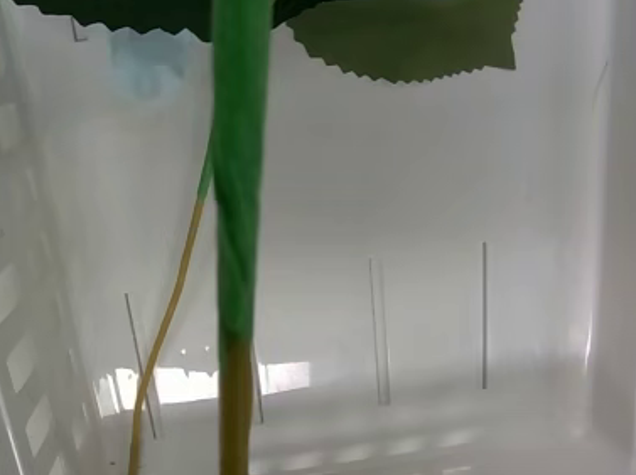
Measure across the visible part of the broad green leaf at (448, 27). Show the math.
True span ≈ 7.7 cm
Edges: (325, 62), (519, 8)
Apparent span = √((519 - 325)² + (62 - 8)²) = 201 px
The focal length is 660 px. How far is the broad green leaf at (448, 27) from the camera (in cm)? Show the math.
Distance = focal length · true span / apparent span = 660 · 7.7 / 201 = 25.3 cm
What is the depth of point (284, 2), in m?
0.243
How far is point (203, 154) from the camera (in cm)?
27.0
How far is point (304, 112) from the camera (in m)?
0.268
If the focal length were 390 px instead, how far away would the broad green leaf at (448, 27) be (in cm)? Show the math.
Distance = focal length · true span / apparent span = 390 · 7.7 / 201 = 14.9 cm
